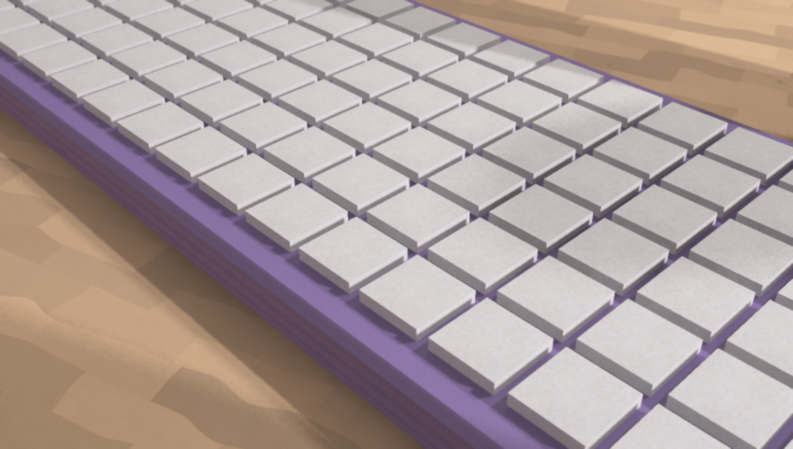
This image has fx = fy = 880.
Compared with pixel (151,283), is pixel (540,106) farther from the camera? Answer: yes
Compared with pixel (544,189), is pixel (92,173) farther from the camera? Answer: yes
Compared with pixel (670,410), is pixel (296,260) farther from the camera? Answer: yes
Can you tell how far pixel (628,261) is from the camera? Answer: 17.7 cm
